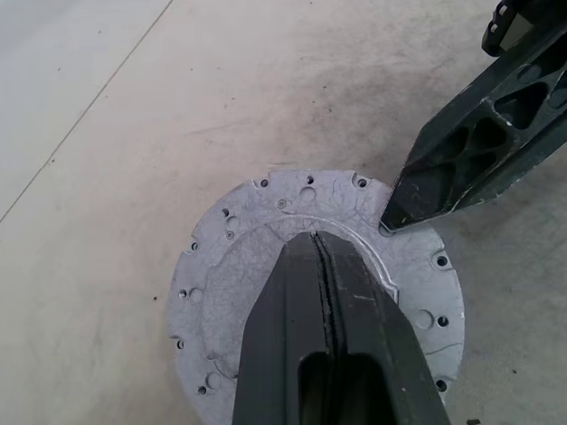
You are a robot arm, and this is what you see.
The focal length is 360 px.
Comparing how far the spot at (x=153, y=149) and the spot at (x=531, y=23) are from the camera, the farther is the spot at (x=153, y=149).
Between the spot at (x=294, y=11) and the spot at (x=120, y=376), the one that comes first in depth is the spot at (x=120, y=376).
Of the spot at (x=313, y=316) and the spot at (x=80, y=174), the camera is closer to the spot at (x=313, y=316).
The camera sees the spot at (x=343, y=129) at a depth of 7.2 inches.
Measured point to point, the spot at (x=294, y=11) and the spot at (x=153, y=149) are 5.2 inches apart.
